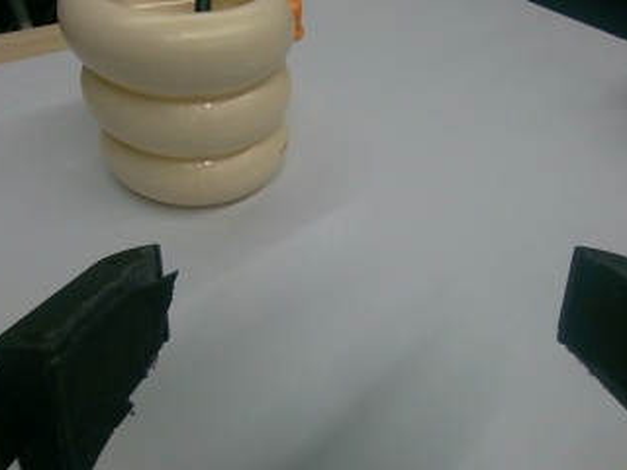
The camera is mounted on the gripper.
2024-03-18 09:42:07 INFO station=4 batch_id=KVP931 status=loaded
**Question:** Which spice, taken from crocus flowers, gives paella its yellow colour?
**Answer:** Saffron

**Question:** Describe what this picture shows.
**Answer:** Two dark, worn gripper fingers are spread open above a pale surface, with a cream container of stacked rounded rings standing near the upper left.

**Question:** Tell me if the holder located at <185, 108> is beyond 10cm from the camera. (Y/N)
**Answer:** Y.

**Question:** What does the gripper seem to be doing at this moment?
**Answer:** Hovering open and empty over a table

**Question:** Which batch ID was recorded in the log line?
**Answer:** KVP931

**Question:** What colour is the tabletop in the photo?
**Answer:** The tabletop is a pale grey-white.

**Question:** The point at <622, 120> is how far from the camera?
**Answer:** 35.5cm.

